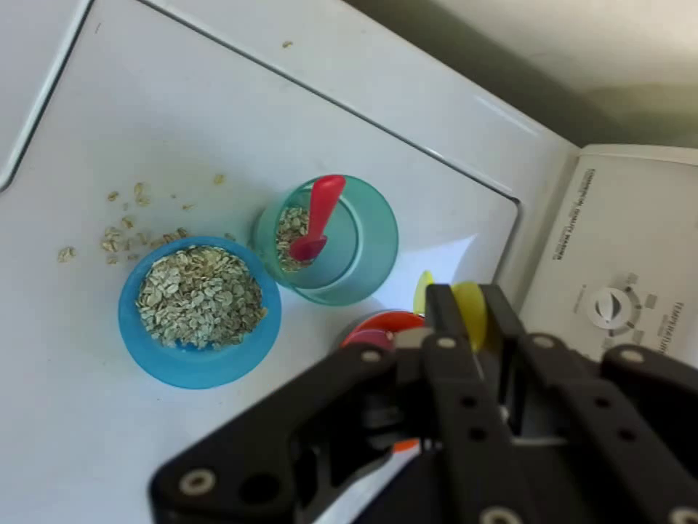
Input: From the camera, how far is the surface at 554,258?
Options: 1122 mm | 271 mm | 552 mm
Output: 552 mm
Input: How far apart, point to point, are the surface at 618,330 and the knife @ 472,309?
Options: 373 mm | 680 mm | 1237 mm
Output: 373 mm
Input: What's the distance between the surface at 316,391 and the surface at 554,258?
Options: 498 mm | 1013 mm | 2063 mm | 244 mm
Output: 498 mm
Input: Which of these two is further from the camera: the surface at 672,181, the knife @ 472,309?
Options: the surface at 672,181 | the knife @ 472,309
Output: the surface at 672,181
